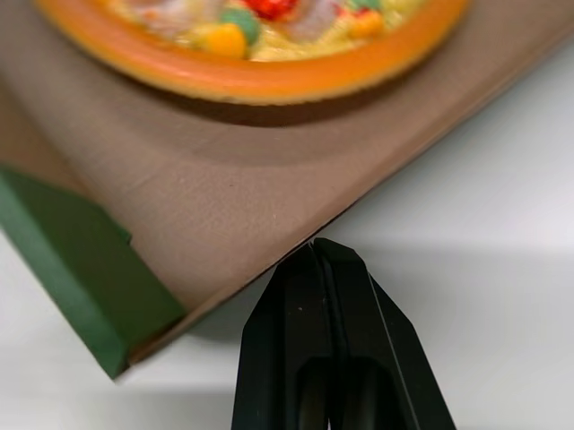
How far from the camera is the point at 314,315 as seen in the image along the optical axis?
0.209 feet

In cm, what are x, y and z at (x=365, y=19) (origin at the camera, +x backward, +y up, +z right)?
(-11.0, 6.2, 2.5)

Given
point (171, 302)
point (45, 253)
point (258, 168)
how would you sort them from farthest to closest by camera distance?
1. point (258, 168)
2. point (171, 302)
3. point (45, 253)

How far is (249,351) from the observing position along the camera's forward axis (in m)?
0.062

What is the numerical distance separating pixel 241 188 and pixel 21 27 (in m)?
0.090

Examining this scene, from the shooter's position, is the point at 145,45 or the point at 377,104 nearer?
the point at 145,45

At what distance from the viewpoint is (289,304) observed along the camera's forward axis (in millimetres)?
66

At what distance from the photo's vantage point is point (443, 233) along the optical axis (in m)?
0.122

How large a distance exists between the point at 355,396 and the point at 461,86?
0.114 meters

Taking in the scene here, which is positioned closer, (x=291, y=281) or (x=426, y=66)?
(x=291, y=281)

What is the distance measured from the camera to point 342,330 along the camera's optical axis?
0.202 ft

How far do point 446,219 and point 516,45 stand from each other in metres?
0.071

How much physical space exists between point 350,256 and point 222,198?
0.047m

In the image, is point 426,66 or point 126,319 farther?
point 426,66

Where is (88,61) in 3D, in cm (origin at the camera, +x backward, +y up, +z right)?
(-11.5, 5.1, -6.5)

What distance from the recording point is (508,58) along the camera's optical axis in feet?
0.419

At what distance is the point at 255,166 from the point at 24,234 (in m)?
0.066

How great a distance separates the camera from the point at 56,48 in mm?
115

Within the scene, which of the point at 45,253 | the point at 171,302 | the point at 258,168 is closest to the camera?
the point at 45,253

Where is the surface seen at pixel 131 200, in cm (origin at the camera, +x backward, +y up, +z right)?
(-10.9, 0.5, -4.8)

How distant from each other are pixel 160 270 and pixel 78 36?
7.3 cm

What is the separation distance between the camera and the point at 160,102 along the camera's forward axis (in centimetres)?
11.5

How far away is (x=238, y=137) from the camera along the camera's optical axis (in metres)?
0.114
